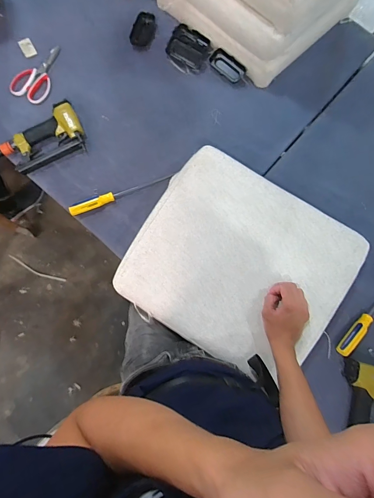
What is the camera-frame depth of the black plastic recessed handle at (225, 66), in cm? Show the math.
Opposite edges: (211, 54), (243, 79)
True size across the view ≈ 11.7 cm
Apparent size = √((243 − 211)² + (79 − 54)²) = 41 px
Focal length ≈ 310 px
Depth = focal length × true size ÷ apparent size = 310 × 11.7 ÷ 41 = 88.5 cm
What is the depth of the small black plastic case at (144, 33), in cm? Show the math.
Opposite edges: (150, 12), (137, 49)
True size across the view ≈ 11.7 cm
Apparent size = √((150 − 137)² + (49 − 12)²) = 39 px
Depth = focal length × true size ÷ apparent size = 310 × 11.7 ÷ 39 = 93.0 cm
